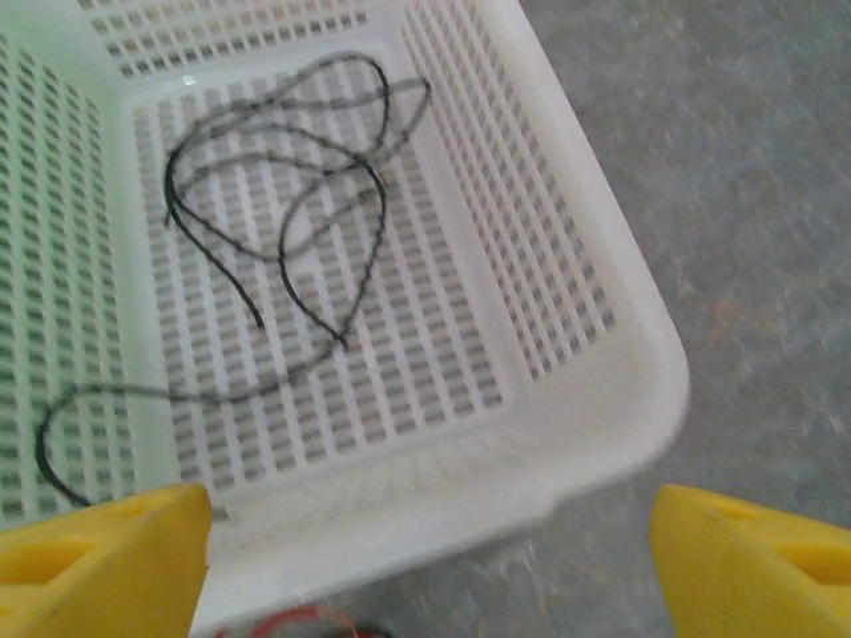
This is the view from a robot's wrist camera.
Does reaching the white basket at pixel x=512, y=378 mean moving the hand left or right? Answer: right
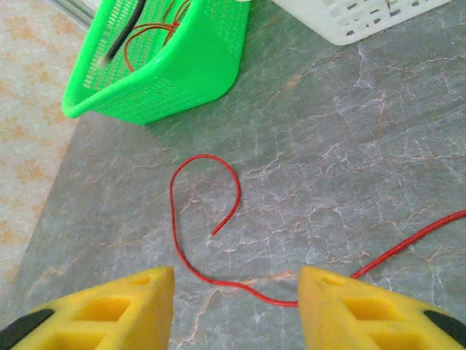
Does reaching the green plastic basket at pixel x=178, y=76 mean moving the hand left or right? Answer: left
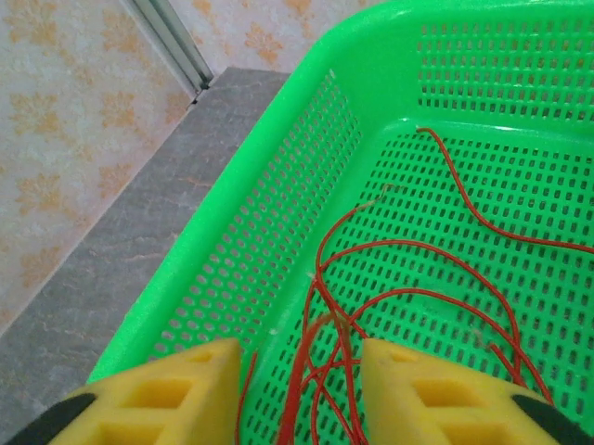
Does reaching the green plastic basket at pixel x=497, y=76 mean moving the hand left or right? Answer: right
